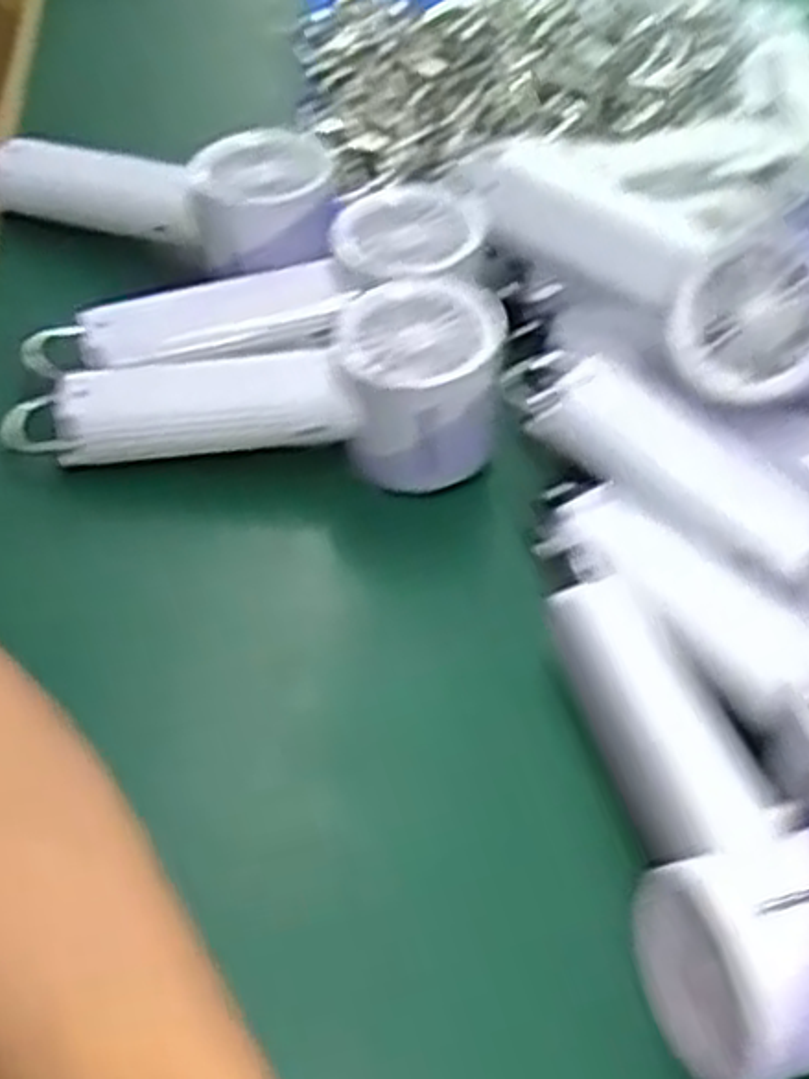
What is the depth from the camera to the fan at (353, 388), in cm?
52.6
